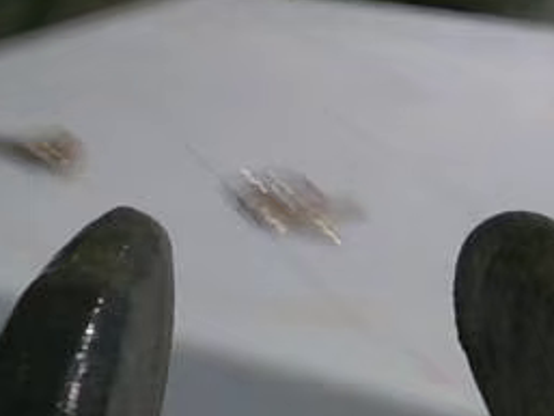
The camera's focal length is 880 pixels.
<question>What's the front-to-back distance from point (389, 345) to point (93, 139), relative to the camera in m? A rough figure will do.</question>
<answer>Around 0.18 m.</answer>
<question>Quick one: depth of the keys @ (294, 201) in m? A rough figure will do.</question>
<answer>Around 0.41 m.</answer>
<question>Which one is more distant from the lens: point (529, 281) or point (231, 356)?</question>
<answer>Point (231, 356).</answer>
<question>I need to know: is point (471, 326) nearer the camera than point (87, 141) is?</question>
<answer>Yes.</answer>
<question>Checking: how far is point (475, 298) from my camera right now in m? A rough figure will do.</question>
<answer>Around 0.10 m.</answer>
